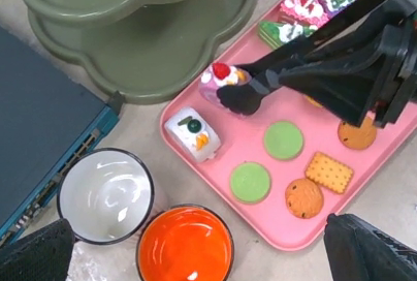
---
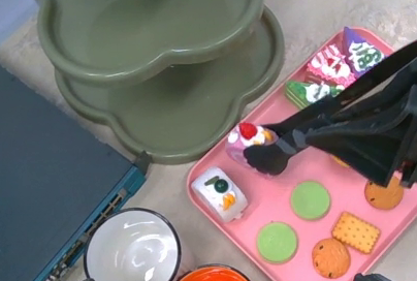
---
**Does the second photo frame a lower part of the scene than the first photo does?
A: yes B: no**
B: no

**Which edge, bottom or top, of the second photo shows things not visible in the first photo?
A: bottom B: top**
B: top

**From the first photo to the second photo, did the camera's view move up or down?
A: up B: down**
A: up

